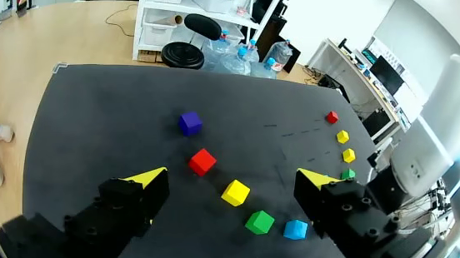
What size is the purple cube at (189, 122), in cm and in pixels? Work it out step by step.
Actual span ~ 4.1 cm
Edges: (185, 113), (195, 133)
Span in pixels = sqrt((195 - 185)**2 + (133 - 113)**2) = 22 px
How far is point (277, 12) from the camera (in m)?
1.75
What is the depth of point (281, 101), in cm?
51.6
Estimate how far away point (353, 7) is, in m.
2.03
